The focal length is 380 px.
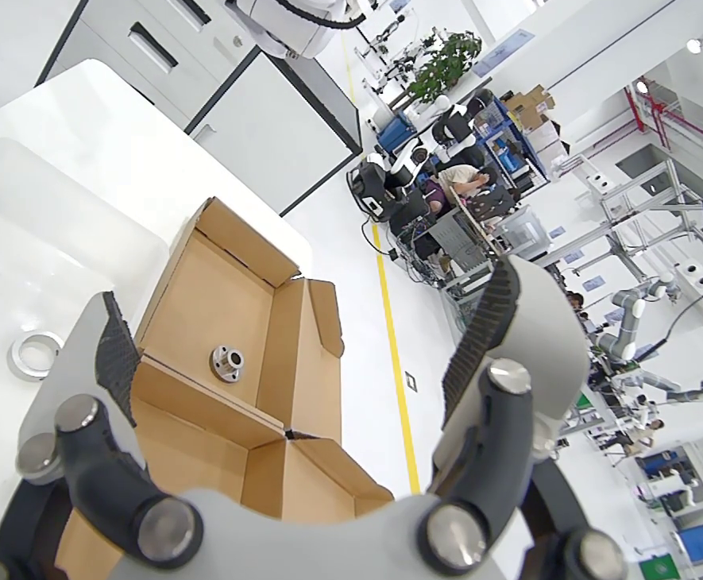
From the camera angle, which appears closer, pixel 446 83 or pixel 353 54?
pixel 446 83

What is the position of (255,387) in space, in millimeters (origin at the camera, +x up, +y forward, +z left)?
(-146, 569, 148)

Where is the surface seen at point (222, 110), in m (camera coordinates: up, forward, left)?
(0.475, 0.971, 0.348)

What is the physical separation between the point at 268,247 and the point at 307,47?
0.362 meters

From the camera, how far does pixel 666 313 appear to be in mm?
4894

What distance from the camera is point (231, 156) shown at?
1057 mm

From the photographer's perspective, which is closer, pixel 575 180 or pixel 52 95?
pixel 52 95

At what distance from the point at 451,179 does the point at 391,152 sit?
809 mm

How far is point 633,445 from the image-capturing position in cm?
545.2

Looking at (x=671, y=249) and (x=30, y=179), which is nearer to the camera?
(x=30, y=179)

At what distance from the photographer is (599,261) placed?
490.8cm

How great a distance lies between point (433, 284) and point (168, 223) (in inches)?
157.37

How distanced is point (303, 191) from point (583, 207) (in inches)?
208.33

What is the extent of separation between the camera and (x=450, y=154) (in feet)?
14.258

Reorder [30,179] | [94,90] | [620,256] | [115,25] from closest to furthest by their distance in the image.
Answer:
1. [30,179]
2. [94,90]
3. [115,25]
4. [620,256]

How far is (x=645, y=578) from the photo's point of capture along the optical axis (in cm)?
560.3

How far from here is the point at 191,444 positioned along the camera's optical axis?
0.440 metres

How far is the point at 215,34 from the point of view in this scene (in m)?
0.854

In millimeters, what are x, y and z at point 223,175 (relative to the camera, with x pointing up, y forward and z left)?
(241, 780, 275)

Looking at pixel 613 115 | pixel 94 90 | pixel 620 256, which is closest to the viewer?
pixel 94 90

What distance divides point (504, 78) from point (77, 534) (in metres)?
5.319

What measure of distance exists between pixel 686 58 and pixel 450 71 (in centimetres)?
346.7

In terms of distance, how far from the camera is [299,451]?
50.0 cm
